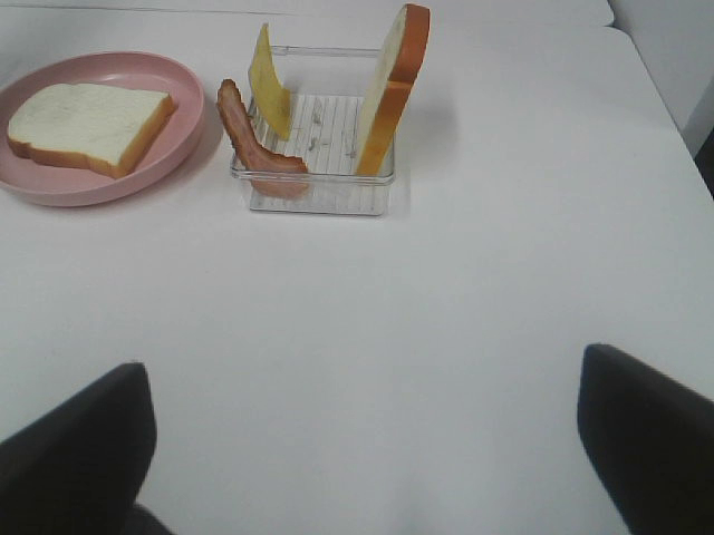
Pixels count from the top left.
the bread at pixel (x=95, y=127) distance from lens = 51.3cm
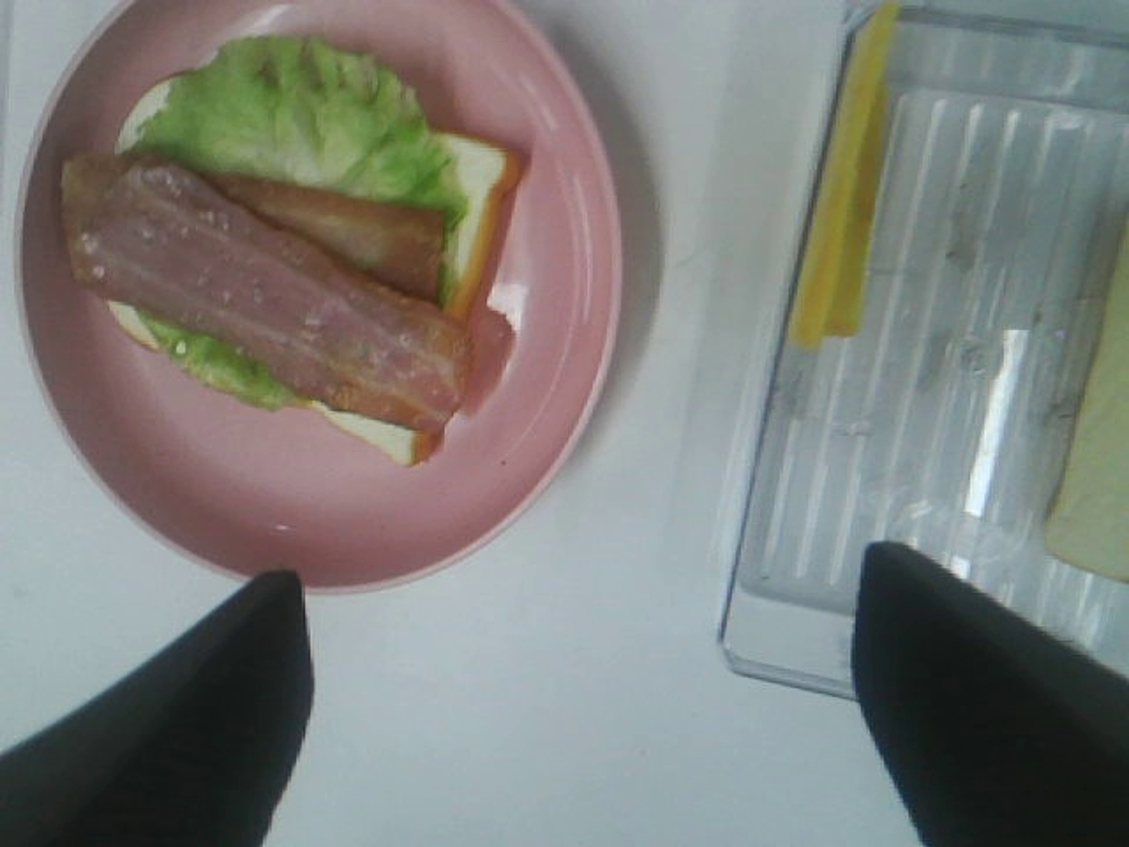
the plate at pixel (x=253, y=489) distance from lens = 32.0cm
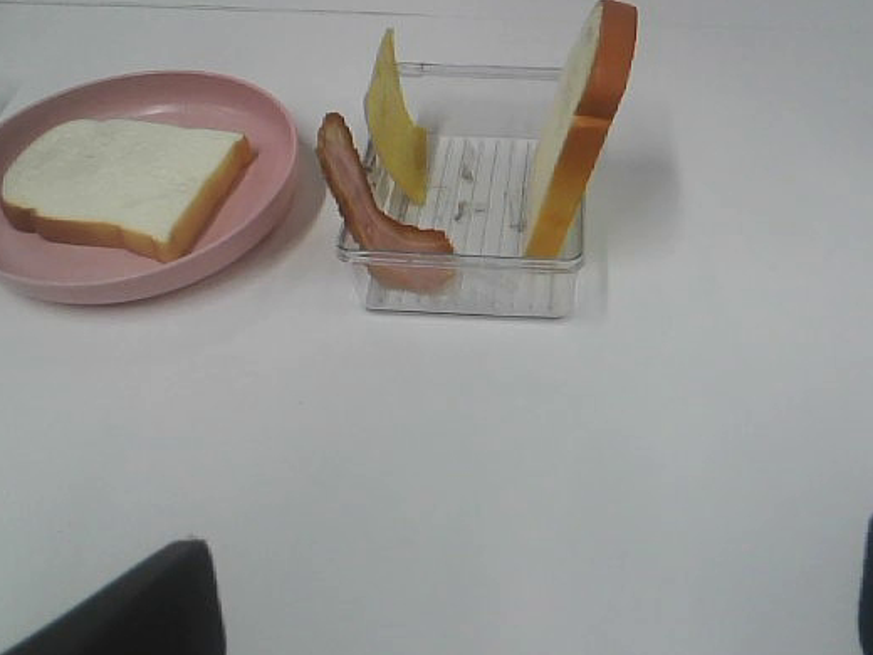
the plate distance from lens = 49.4cm
